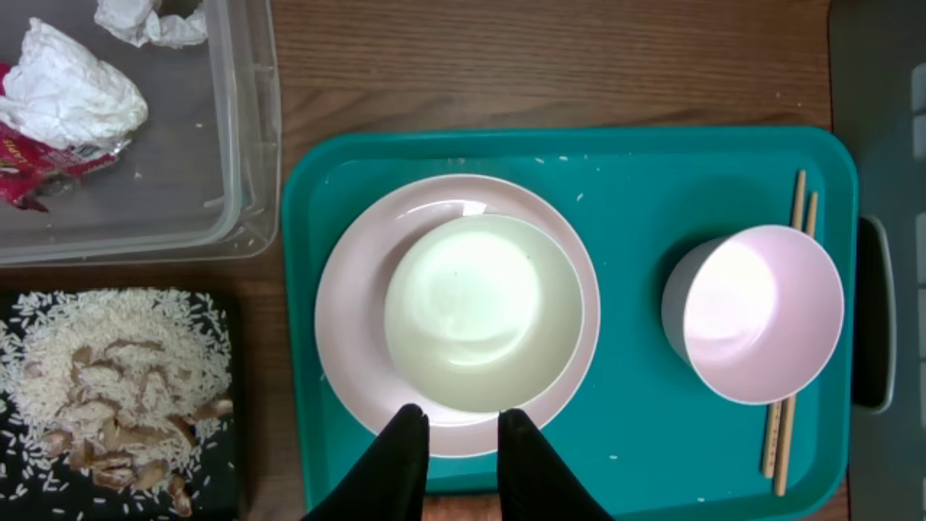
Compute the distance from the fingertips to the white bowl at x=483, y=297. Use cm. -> About 22.6cm
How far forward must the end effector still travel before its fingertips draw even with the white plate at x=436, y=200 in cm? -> About 21.2cm
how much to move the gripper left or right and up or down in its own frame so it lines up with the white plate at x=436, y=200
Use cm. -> Left: 1.7cm / down: 2.3cm
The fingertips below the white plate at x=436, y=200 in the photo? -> Yes
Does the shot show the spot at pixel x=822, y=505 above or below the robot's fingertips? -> Below
